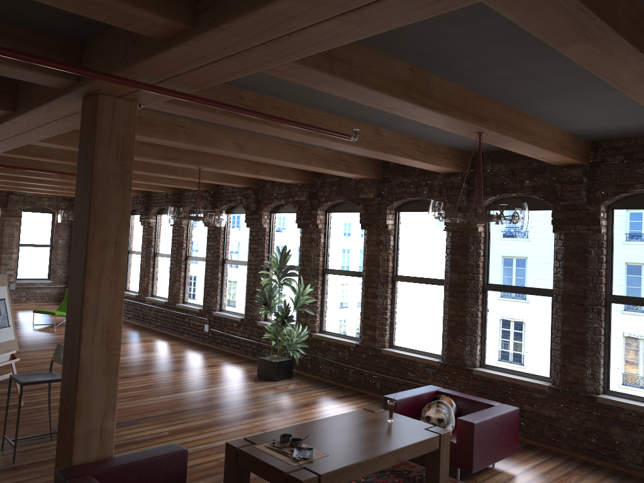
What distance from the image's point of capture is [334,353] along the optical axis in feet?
28.3

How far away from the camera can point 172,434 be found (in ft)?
19.8

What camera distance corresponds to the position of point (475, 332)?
6.99 metres

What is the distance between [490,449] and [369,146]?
314 cm

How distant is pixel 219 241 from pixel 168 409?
4764 millimetres

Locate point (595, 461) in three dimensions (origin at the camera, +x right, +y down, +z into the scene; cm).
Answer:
(284, 255, 579)

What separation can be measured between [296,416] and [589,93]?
16.0 feet

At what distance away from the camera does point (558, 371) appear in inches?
243

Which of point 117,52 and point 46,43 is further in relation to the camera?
point 46,43

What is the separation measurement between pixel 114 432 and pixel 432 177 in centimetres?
509

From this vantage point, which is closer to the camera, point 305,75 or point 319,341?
point 305,75

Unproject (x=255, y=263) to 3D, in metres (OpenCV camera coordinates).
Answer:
(-1.22, 0.89, 10.26)

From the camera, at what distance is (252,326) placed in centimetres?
1020

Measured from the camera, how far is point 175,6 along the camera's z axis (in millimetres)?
2605

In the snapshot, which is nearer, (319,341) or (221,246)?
(319,341)

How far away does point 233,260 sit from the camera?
36.4 feet

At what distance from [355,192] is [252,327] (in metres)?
3.43

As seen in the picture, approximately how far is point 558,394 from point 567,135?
283 centimetres

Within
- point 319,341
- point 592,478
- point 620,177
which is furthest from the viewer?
point 319,341

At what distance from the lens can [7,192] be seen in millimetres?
15647

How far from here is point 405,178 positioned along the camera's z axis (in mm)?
7836

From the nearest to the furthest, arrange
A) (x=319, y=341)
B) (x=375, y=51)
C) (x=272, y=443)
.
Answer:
(x=375, y=51)
(x=272, y=443)
(x=319, y=341)

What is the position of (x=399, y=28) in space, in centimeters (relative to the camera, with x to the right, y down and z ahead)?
(45, -108, 323)
